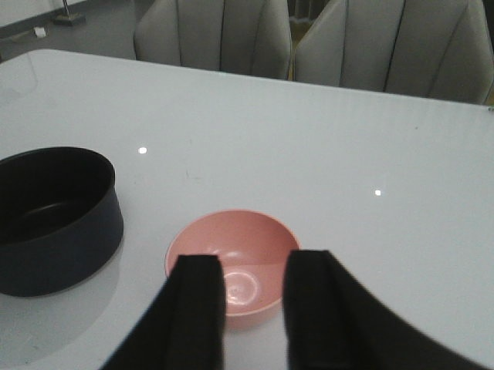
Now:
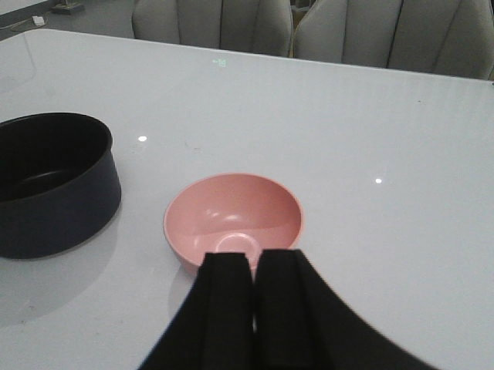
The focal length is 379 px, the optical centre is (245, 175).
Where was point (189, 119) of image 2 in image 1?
[190, 146]
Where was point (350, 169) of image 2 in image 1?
[348, 199]
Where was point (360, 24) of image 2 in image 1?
[359, 44]
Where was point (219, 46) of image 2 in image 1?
[219, 65]
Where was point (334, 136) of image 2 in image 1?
[333, 165]
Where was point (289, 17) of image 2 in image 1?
[287, 37]
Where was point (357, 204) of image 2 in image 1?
[356, 237]
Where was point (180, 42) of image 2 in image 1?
[180, 62]
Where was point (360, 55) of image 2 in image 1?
[359, 74]
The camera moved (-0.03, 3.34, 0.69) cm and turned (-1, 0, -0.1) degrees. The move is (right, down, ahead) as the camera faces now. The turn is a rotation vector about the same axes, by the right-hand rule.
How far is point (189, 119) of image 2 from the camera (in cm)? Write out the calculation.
In image 1: (190, 146)
Lens distortion: small
With the camera's turn undone = (190, 146) rotated by (1, 0, 0.1) degrees = (190, 139)
Shift in y = 139 - 119 = 20 px
Pixels from centre = 139 - 175 = -36 px
Depth = (focal length · move down - pixels from centre · move ahead) / shift = (379 · 3.34 - (-36) · 0.69) / 20 = (1265.86 - (-24.84)) / 20 = 1290.7 / 20 = 64.5 cm
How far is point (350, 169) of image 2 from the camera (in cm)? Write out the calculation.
In image 1: (348, 199)
Lens distortion: small
With the camera's turn undone = (348, 199) rotated by (1, 0, 0.1) degrees = (348, 193)
Shift in y = 193 - 169 = 24 px
Pixels from centre = 193 - 175 = 18 px
Depth = (focal length · move down - pixels from centre · move ahead) / shift = (379 · 3.34 - 18 · 0.69) / 24 = (1265.86 - 12.42) / 24 = 1253.44 / 24 = 52.2 cm
